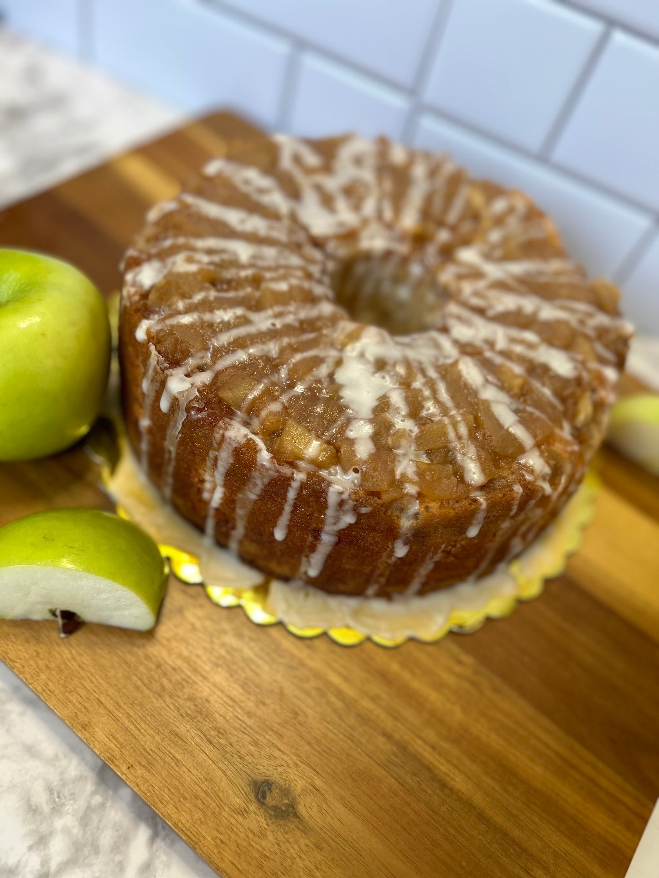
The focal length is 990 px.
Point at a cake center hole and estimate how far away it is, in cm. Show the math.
Location: (390, 293)
Endpoints: (334, 277), (443, 308)
Size in the image = √((443 − 334)² + (308 − 277)²) = 113 px
Physical size ≈ 5.6 cm
Distance from the camera = focal length × physical size / size in the image = 990 × 5.6 / 113 = 49.1 cm
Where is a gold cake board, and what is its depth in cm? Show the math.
Location: (345, 608)
Endpoints: (119, 513), (538, 593)
Size in the image = √((538 − 119)² + (593 − 513)²) = 427 px
Physical size ≈ 18.5 cm
Distance from the camera = focal length × physical size / size in the image = 990 × 18.5 / 427 = 42.9 cm
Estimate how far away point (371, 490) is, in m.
0.38
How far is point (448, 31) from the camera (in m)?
0.51
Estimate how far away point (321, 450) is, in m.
0.38
